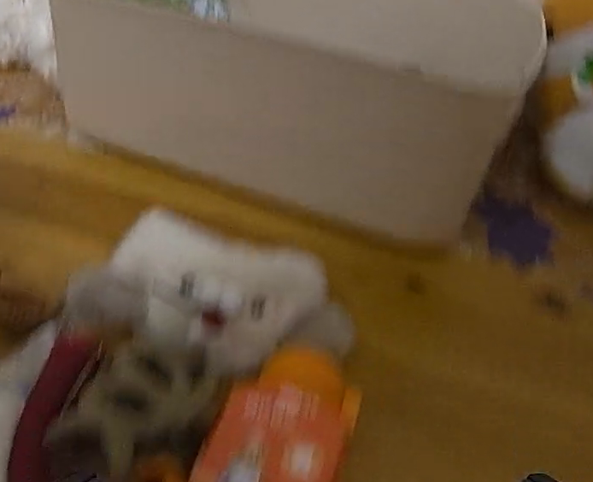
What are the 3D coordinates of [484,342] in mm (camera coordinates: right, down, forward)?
(101, 53, 326)

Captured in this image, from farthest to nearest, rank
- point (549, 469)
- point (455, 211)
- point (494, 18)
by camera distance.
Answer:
point (494, 18) → point (455, 211) → point (549, 469)

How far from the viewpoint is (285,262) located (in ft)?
0.939

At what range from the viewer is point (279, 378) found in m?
0.251

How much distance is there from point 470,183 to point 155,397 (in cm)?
19.5

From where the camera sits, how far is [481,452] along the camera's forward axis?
27.3 centimetres

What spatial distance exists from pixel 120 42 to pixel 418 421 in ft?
0.828

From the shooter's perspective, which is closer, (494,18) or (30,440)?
(30,440)

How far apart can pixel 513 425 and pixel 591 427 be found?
0.046m

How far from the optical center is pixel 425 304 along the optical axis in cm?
34.2

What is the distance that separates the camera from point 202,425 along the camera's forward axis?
0.780 ft

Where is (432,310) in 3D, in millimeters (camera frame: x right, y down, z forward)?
(74, 38, 339)

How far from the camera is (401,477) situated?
25.9cm

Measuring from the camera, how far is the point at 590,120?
0.392 metres

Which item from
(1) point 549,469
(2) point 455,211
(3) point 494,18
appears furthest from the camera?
(3) point 494,18

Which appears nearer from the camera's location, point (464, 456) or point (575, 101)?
point (464, 456)

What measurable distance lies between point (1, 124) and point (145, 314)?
256mm

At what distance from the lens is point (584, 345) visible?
1.092 feet

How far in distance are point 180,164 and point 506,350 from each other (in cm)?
21.7

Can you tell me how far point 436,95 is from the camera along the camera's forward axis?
0.941 feet

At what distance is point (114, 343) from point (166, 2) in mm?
202

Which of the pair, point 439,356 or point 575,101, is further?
point 575,101

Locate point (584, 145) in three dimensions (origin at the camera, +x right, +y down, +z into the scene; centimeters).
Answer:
(19.6, -7.0, 40.1)
